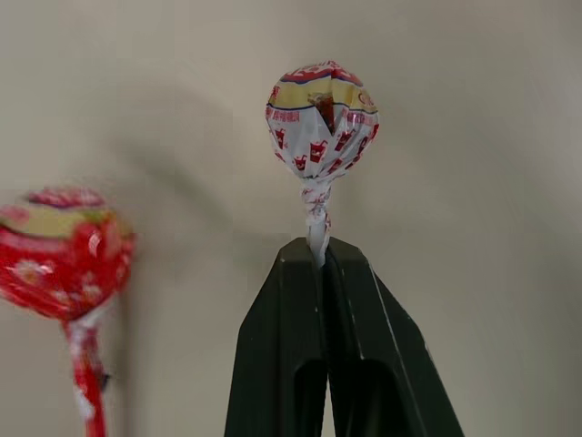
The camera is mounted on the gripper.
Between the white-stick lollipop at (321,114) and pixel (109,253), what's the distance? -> 0.068 m.
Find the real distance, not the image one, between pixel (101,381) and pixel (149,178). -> 0.061 m.
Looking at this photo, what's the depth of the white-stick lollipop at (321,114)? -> 0.087 m.
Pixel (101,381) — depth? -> 0.101 m.
